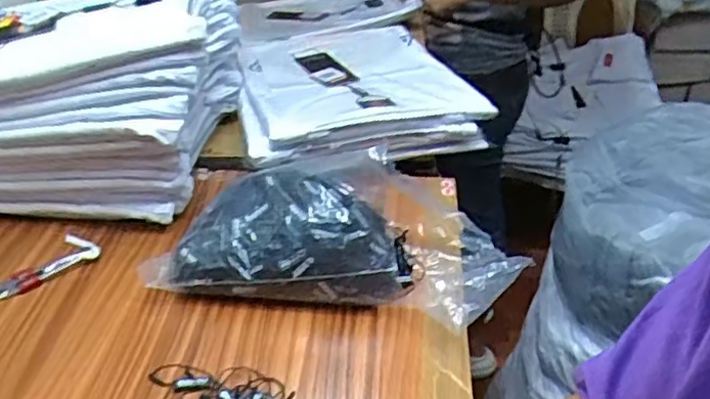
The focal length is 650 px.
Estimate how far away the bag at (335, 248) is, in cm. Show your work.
Edge pixels: (193, 218), (532, 263)
Actual size ≈ 32.1 cm
Size in the image = √((532 - 193)² + (263 - 218)²) = 342 px
Depth = focal length · actual size / size in the image = 650 · 32.1 / 342 = 61.0 cm
